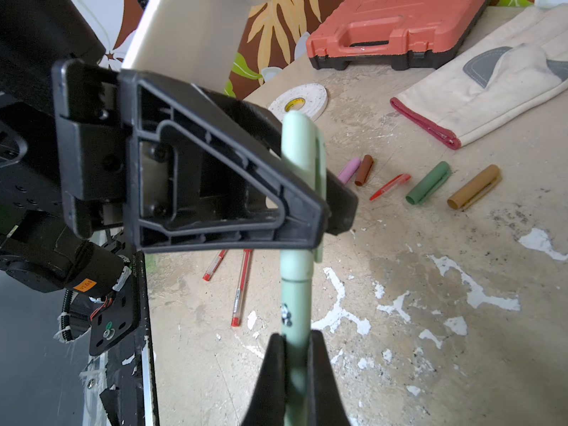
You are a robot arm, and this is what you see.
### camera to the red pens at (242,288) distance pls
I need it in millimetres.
Approximately 283 mm

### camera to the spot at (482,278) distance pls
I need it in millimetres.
Approximately 199 mm

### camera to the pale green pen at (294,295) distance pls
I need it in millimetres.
Approximately 86 mm

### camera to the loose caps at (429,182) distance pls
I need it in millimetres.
Approximately 253 mm

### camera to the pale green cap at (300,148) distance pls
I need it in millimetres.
Approximately 85 mm

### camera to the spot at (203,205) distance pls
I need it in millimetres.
Approximately 109 mm

